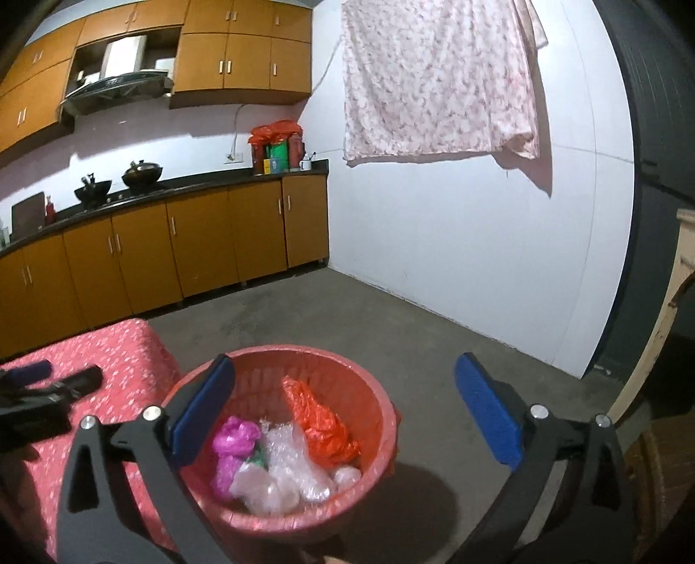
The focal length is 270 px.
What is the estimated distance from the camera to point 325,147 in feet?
5.993

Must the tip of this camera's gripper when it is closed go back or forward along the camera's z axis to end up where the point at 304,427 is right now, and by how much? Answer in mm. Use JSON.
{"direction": "forward", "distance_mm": 185}

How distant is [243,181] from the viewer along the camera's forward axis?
1.545m

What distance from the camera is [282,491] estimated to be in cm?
23.6

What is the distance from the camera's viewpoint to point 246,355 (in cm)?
36.7

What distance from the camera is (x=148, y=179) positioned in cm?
130.7

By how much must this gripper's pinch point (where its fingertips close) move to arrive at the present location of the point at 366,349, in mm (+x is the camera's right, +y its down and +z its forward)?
(87, 261, 1044)

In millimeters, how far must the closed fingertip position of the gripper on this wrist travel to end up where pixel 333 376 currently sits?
255

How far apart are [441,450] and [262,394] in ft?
1.940

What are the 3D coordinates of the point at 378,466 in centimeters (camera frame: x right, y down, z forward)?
(2.8, 16.5, 19.9)

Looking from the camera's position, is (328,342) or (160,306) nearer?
(328,342)

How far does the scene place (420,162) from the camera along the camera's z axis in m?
1.234

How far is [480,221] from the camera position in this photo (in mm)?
1079

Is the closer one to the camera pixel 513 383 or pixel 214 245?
pixel 513 383

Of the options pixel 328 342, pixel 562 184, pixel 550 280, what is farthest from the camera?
pixel 328 342

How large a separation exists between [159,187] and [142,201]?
0.444 metres

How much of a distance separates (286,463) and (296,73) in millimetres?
2357

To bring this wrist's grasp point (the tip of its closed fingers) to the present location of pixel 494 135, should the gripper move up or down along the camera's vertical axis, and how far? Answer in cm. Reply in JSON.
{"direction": "up", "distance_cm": 63.8}

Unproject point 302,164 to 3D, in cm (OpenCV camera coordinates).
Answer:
(-34.5, -94.3, 195.0)

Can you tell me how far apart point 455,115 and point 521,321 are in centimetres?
98.4

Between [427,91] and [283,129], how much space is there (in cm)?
130.0

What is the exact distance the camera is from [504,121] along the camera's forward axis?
0.777 meters

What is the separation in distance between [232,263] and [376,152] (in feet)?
3.794

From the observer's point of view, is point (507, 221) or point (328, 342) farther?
point (328, 342)

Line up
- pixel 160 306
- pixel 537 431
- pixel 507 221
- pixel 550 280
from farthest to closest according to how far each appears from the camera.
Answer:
1. pixel 160 306
2. pixel 507 221
3. pixel 550 280
4. pixel 537 431

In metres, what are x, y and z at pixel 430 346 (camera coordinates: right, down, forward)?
(0.383, 0.289, 1.162)

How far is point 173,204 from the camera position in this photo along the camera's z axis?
1.309m
